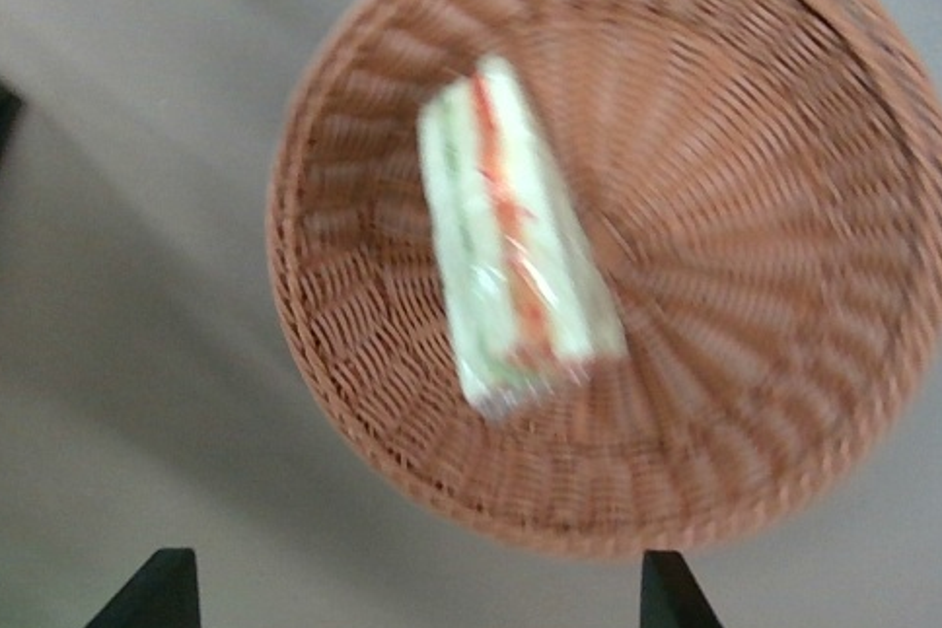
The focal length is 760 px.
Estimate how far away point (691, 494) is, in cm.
37.0
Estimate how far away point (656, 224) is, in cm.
35.4
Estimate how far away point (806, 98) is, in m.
0.322
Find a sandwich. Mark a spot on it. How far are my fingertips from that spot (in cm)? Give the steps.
Where the fingertips would meet: at (426, 560), depth ≈ 16.3 cm
Sandwich: at (516, 242), depth ≈ 28.7 cm
Ahead = object depth - fingertip depth = 28.7 - 16.3 = 12.4 cm
Right of the fingertips ≈ 2.5 cm
Down from the fingertips ≈ -8.2 cm
Straight-line distance = sqrt(ahead^2 + right^2 + down^2) = sqrt(12.4^2 + 2.5^2 + (-8.2)^2) = 15.1 cm
